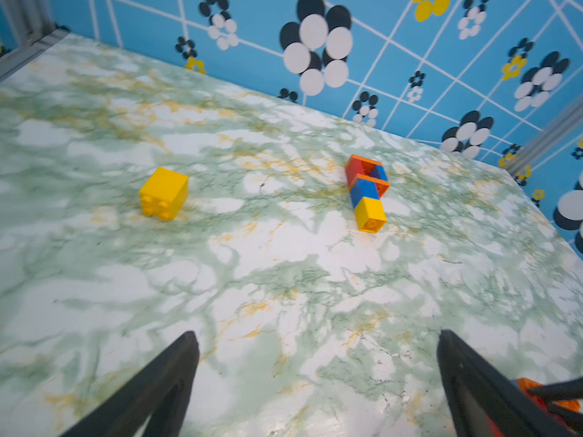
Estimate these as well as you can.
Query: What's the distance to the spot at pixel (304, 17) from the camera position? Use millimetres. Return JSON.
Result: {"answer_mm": 462}
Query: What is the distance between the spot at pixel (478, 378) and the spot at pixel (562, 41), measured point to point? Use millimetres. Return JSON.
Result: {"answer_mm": 849}
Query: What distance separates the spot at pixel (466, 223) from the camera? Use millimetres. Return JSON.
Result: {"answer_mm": 474}
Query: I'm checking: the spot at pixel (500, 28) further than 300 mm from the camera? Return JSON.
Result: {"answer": true}
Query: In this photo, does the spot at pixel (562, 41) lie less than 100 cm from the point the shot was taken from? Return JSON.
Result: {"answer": true}
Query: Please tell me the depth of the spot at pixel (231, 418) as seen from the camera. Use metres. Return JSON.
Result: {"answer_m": 0.206}
